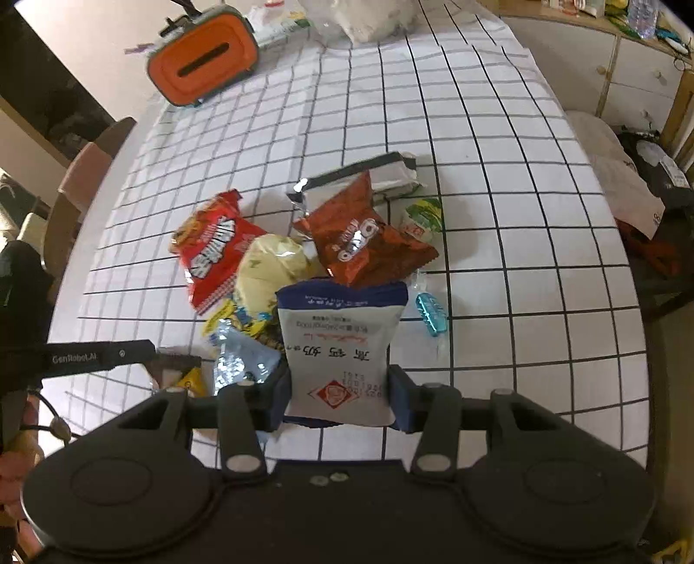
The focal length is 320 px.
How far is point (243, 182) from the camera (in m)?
0.352
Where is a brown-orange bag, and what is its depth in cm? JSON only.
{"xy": [365, 234], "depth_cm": 22.7}
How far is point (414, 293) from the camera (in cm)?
24.8
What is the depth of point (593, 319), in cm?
19.7
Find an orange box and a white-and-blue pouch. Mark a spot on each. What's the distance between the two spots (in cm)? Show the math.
Orange box: pixel (202, 57), depth ≈ 39.8 cm
White-and-blue pouch: pixel (343, 347), depth ≈ 13.3 cm
Difference across the image ≈ 48.6 cm
Depth difference = 39.8 - 13.3 = 26.5 cm
Total distance = √(difference across the image² + depth difference²) = √(48.6² + 26.5²) = 55.4 cm
